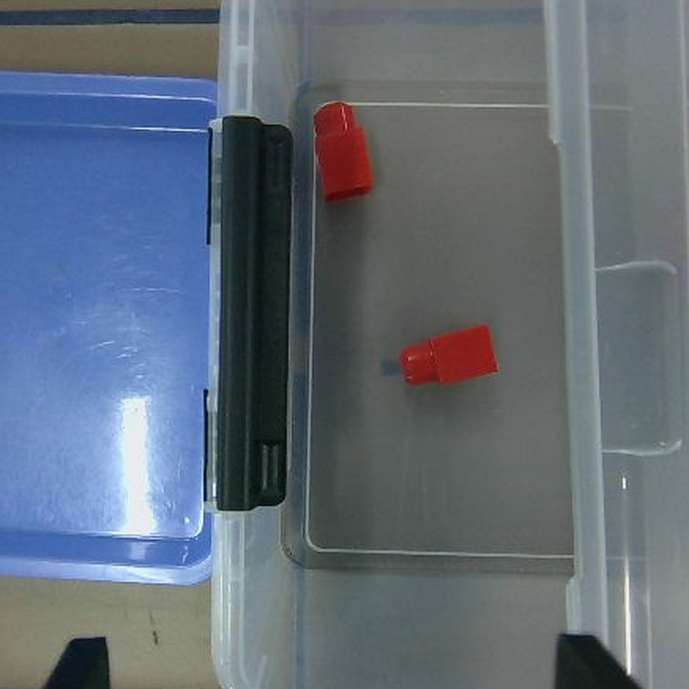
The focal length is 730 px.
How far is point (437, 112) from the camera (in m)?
0.495
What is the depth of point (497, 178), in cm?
49.6
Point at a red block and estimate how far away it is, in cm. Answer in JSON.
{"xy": [459, 355], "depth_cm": 46.5}
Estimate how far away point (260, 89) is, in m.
0.348
